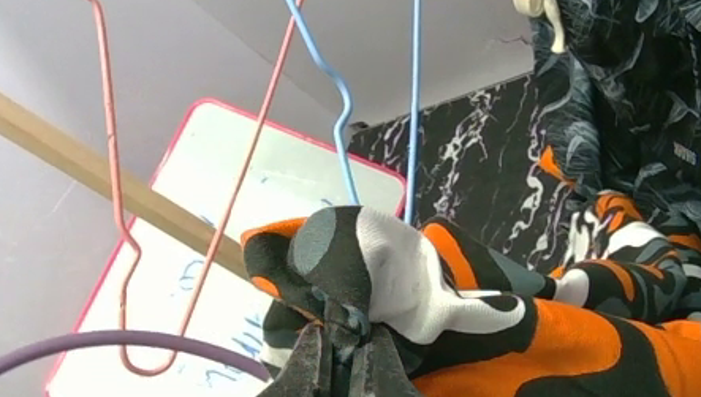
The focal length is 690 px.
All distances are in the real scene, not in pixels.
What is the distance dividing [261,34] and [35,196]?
1.278 ft

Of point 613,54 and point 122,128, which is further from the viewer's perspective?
point 122,128

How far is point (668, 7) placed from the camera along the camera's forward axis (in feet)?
1.073

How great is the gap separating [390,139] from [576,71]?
0.462 meters

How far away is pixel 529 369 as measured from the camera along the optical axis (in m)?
0.186

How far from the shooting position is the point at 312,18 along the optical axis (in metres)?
0.961

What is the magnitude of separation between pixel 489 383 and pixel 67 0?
0.864 meters

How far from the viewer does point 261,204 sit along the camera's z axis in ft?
2.754

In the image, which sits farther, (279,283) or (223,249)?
(223,249)

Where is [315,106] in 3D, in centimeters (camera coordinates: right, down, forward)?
(-5.4, -14.3, 111.4)

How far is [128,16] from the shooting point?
3.093 ft

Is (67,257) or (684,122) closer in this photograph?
(684,122)

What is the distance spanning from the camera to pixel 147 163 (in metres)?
0.925

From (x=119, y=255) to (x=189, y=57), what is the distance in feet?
1.018

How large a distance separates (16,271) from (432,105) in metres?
0.574

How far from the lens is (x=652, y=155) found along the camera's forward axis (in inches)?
20.43

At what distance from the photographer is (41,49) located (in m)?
0.863

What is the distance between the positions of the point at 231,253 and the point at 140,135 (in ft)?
1.478

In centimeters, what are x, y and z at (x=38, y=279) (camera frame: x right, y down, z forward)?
(-36.6, 9.6, 81.6)

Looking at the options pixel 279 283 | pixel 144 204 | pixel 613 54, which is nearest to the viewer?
pixel 279 283

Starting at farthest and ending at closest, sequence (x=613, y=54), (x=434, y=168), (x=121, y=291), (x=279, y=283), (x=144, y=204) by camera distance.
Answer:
(x=434, y=168) → (x=121, y=291) → (x=144, y=204) → (x=613, y=54) → (x=279, y=283)

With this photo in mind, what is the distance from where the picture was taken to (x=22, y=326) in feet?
2.620

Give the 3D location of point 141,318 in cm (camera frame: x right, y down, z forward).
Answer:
(-24.5, 14.2, 80.8)
